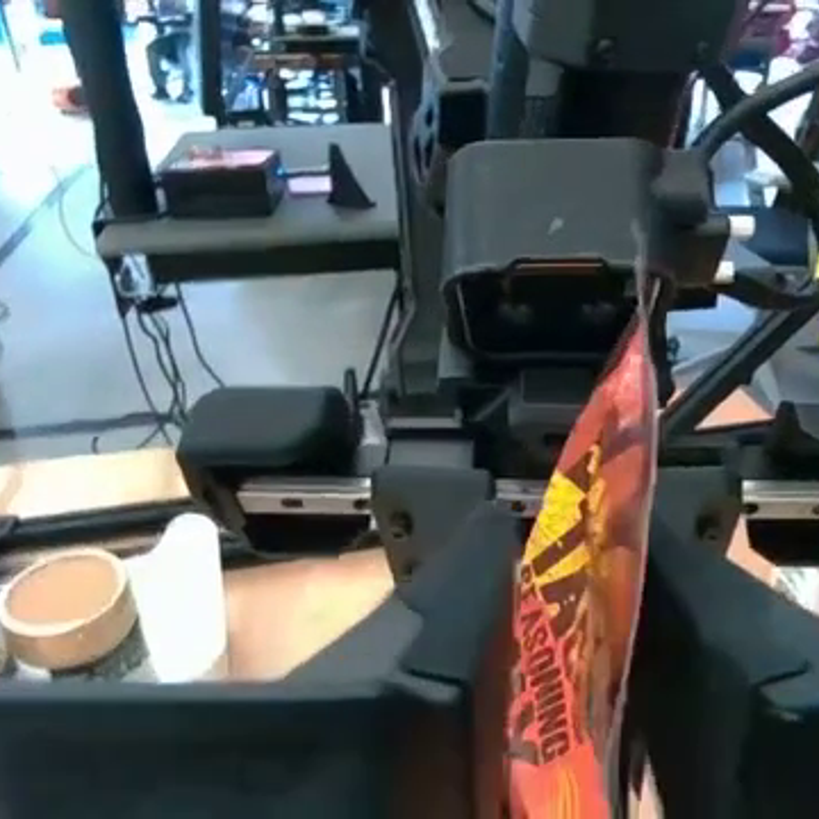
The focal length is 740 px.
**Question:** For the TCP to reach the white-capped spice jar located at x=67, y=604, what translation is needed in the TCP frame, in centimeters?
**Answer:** 21.9 centimeters left, 15.4 centimeters down and 21.0 centimeters forward

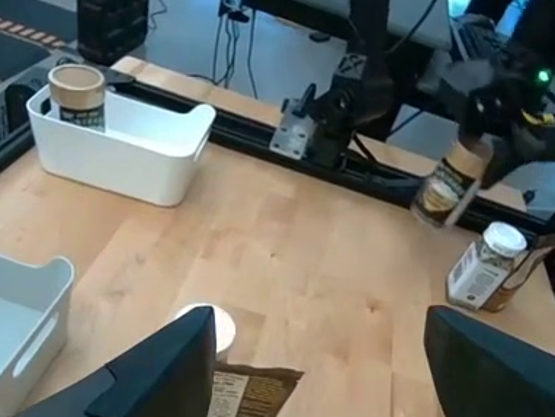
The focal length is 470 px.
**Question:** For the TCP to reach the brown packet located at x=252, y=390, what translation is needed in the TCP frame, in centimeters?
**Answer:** 2.6 centimeters left, 14.4 centimeters down and 17.5 centimeters forward

